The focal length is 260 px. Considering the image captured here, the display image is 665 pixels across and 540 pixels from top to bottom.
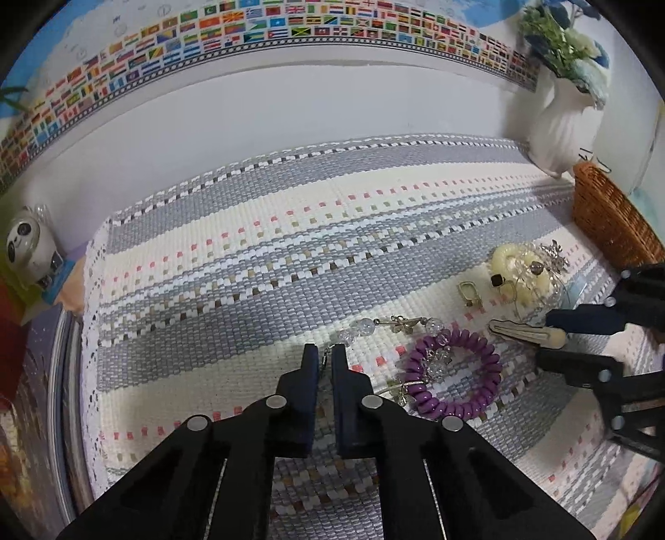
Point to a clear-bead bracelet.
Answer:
(369, 326)

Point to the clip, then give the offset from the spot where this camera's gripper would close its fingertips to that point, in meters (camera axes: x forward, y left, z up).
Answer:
(523, 332), offset (-0.011, -0.119, 0.006)

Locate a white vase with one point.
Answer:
(558,124)

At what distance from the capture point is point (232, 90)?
167mm

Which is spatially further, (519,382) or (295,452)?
(519,382)

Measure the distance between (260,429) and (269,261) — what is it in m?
0.115

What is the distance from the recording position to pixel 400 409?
0.073 m

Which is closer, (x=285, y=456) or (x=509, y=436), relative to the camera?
(x=285, y=456)

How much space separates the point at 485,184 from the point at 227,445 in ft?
0.995

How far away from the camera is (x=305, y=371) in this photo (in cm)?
9.8

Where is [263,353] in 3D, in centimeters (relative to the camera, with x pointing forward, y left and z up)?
(13.0, 3.4, -3.7)

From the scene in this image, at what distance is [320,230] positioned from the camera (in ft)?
0.583

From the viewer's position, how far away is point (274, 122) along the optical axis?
207 mm

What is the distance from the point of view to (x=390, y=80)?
0.203 m

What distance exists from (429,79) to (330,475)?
0.365 metres

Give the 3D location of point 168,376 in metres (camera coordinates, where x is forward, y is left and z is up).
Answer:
(0.120, 0.091, -0.053)

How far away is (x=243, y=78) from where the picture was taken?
0.532ft

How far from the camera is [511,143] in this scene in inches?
11.50

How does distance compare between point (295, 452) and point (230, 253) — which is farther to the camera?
point (230, 253)

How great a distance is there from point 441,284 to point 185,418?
171 mm

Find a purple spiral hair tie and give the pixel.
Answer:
(457, 376)
